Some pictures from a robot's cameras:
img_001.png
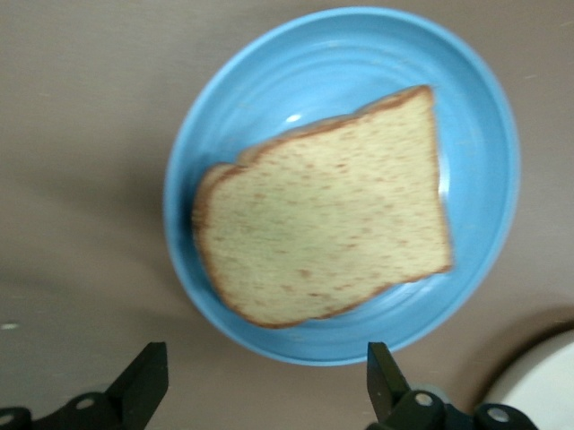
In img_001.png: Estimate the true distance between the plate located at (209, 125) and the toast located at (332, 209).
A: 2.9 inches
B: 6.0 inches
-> A
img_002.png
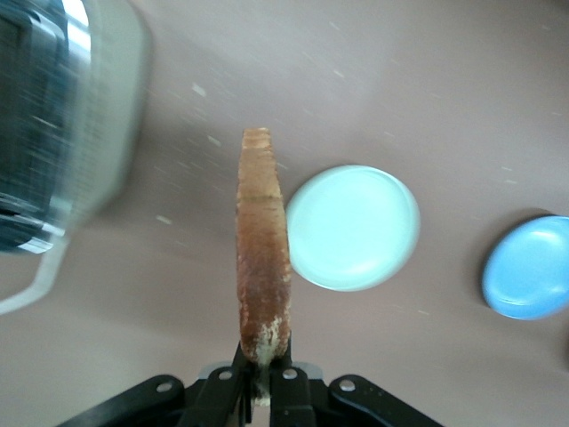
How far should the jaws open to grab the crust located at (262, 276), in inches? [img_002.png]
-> 0.7 inches.
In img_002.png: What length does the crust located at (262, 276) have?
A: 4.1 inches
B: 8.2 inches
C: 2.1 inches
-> A
